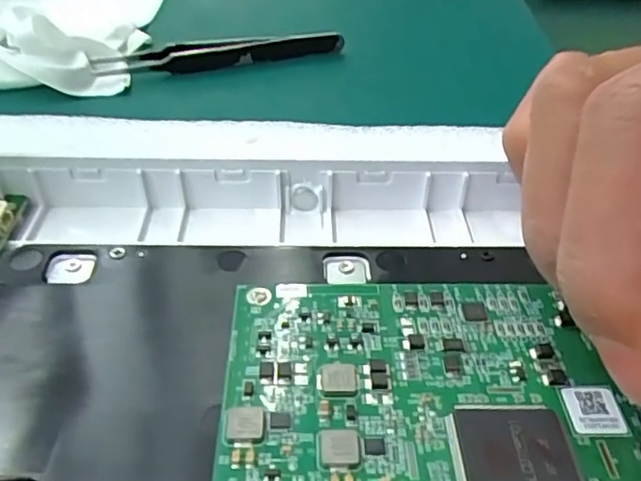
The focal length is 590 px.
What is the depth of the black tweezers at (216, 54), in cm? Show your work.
Edge pixels: (91, 69), (344, 40)
Physical size across the line of sight: about 11.8 cm
Size in pixels = sqrt((344 - 91)^2 + (69 - 40)^2) = 255 px
Distance = focal length * physical size / size in pixels = 590 * 11.8 / 255 = 27.3 cm
